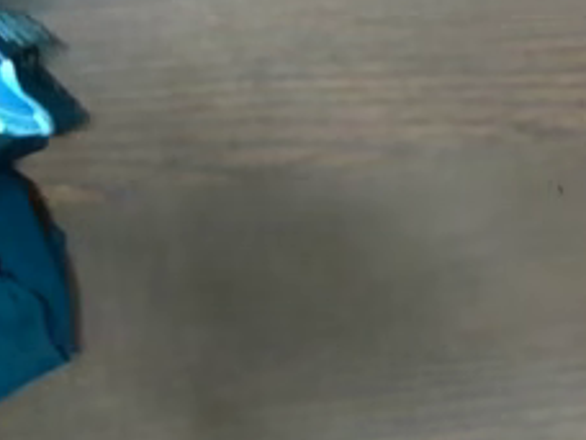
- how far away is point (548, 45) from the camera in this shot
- 522 mm
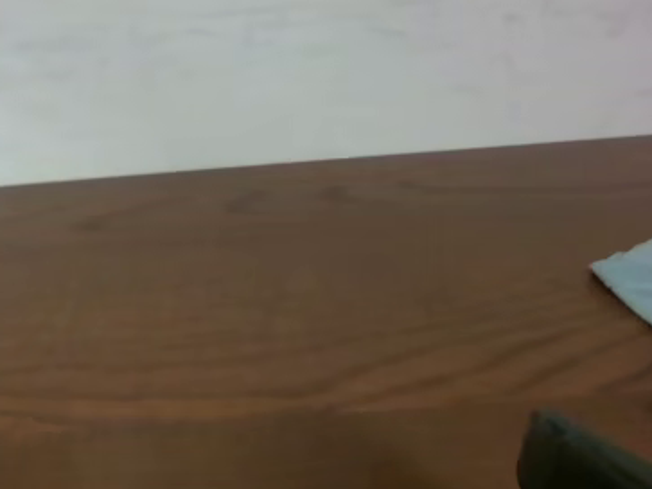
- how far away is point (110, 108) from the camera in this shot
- 553 mm
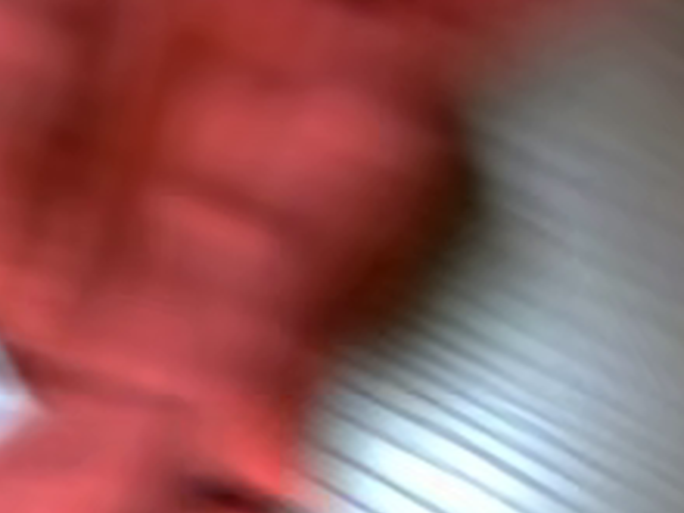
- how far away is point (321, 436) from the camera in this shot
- 202 mm
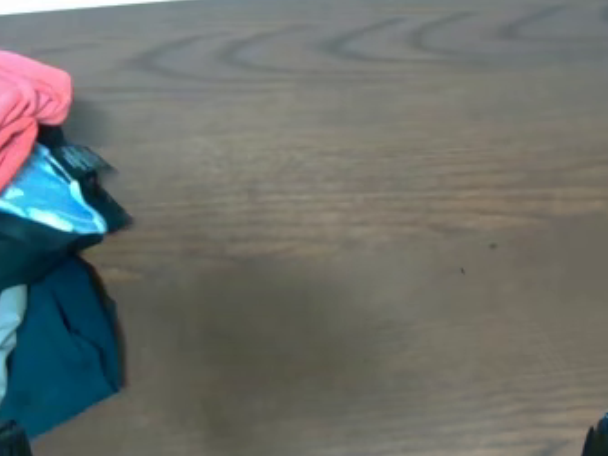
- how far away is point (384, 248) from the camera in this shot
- 491 mm
